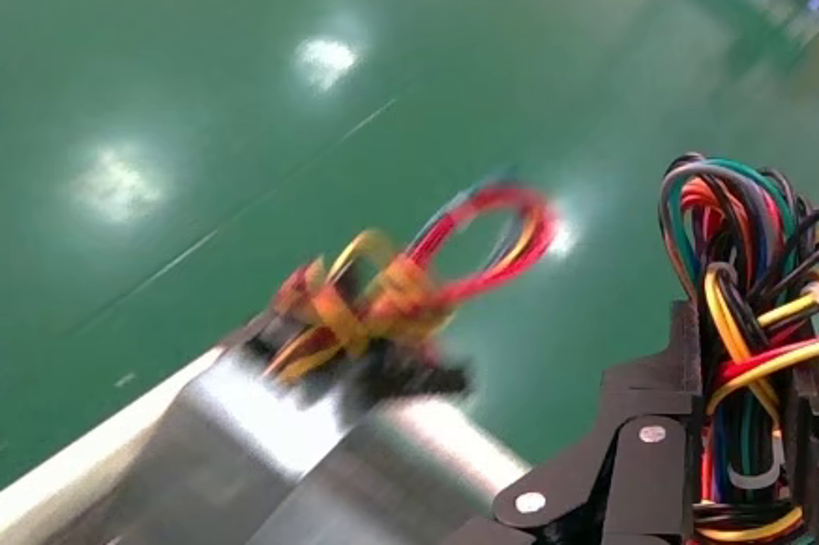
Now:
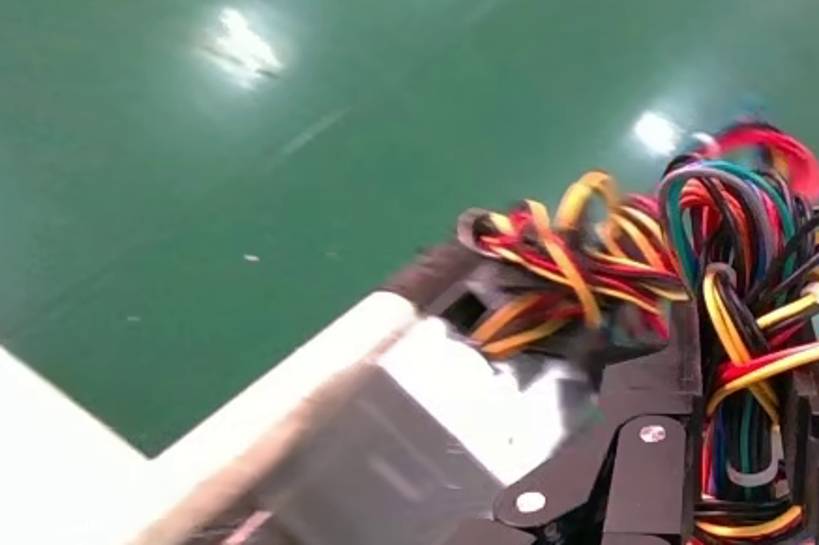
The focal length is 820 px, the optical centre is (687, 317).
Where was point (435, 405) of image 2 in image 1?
[240, 426]
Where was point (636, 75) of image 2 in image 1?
[518, 177]
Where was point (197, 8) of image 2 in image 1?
[77, 145]
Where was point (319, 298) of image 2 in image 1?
hidden
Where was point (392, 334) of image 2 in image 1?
[204, 375]
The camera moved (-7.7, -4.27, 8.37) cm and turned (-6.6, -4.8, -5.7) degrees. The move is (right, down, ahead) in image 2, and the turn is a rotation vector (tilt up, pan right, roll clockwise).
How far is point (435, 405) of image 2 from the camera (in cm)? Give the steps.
In image 1: (240, 426)
Lens distortion: small
Corrected for the turn = (240, 426) rotated by (6.6, 4.8, 5.7) degrees = (324, 289)
Shift in y = 289 - 405 = -116 px
Pixels from centre = 289 - 317 = -28 px
Depth = (focal length * move down - pixels from centre * move ahead) / shift = (820 * (-4.27) - (-28) * 8.37) / (-116) = (-3501.4 - (-234.36)) / (-116) = -3267.04 / (-116) = 28.2 cm
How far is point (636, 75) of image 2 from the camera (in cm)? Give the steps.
In image 1: (518, 177)
Lens distortion: small
Corrected for the turn = (518, 177) rotated by (6.6, 4.8, 5.7) degrees = (604, 67)
Shift in x = 604 - 636 = -32 px
Pixels from centre = 604 - 687 = -83 px
Depth = (focal length * move right - pixels from centre * move ahead) / shift = (820 * (-7.7) - (-83) * 8.37) / (-32) = (-6314 - (-694.71)) / (-32) = -5619.29 / (-32) = 175.6 cm
